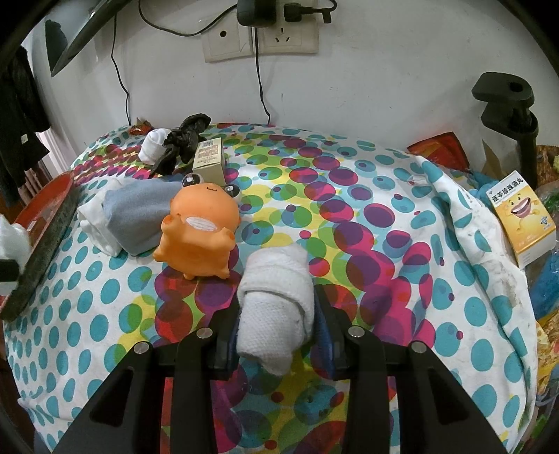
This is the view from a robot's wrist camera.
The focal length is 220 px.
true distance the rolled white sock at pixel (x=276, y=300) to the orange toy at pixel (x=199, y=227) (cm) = 6.3
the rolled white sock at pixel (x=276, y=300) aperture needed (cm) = 3.2
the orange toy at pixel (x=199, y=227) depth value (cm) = 11.7
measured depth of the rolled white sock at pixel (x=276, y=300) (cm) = 8.6
